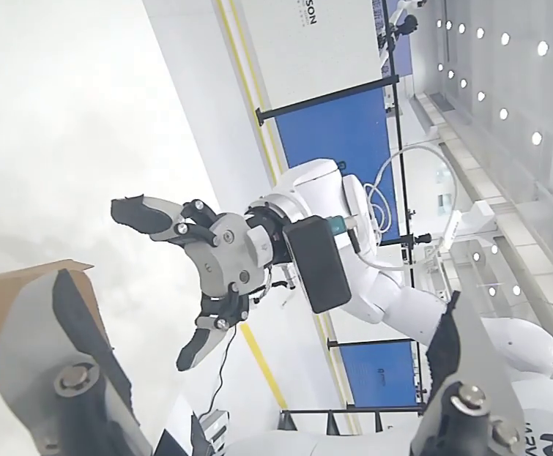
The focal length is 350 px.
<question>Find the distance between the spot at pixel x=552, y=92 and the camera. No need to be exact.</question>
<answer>In camera coordinates, the spot at pixel x=552, y=92 has a depth of 5.1m.</answer>
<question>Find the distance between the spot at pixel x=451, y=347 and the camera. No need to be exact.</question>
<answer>In camera coordinates, the spot at pixel x=451, y=347 has a depth of 0.1m.</answer>
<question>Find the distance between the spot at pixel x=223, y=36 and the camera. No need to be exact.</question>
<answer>In camera coordinates, the spot at pixel x=223, y=36 has a depth of 2.8m.</answer>
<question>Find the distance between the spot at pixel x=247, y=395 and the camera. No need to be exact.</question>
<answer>In camera coordinates, the spot at pixel x=247, y=395 has a depth of 2.1m.</answer>
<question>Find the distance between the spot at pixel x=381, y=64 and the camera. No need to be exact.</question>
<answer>In camera coordinates, the spot at pixel x=381, y=64 has a depth of 2.9m.</answer>
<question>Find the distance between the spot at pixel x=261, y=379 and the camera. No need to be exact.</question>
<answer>In camera coordinates, the spot at pixel x=261, y=379 has a depth of 2.4m.</answer>
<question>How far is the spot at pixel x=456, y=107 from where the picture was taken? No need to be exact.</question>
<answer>The spot at pixel x=456, y=107 sits 7.0m from the camera.</answer>
